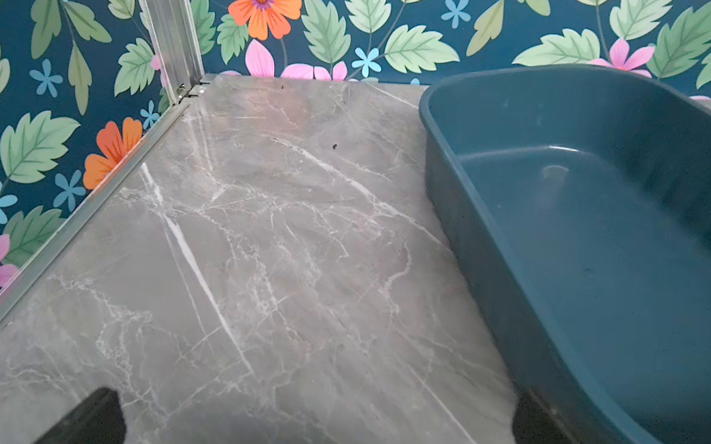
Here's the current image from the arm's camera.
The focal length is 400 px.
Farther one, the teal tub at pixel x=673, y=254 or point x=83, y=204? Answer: point x=83, y=204
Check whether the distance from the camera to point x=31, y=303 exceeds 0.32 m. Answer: Nope
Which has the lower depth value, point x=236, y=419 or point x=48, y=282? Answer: point x=236, y=419
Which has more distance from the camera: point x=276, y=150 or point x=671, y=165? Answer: point x=276, y=150
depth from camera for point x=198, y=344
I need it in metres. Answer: 0.216
